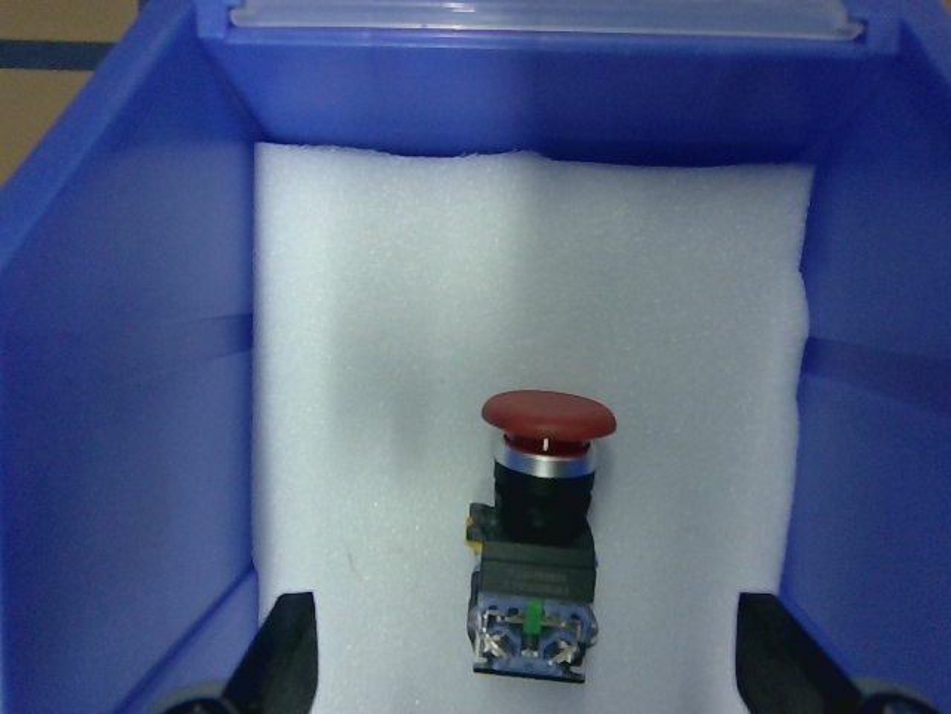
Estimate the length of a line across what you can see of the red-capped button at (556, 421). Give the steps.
Actual span ≈ 3.6 cm
Endpoints: (484, 418), (615, 425)
Span in pixels = sqrt((615 - 484)^2 + (425 - 418)^2) = 131 px
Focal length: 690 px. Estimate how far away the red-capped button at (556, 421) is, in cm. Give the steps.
Distance from the camera = focal length * actual span / span in pixels = 690 * 3.6 / 131 = 19.0 cm
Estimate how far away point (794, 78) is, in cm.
17.8
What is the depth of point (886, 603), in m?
0.17
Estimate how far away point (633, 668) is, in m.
0.23
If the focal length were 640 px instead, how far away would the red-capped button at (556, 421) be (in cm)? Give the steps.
Distance from the camera = focal length * actual span / span in pixels = 640 * 3.6 / 131 = 17.6 cm
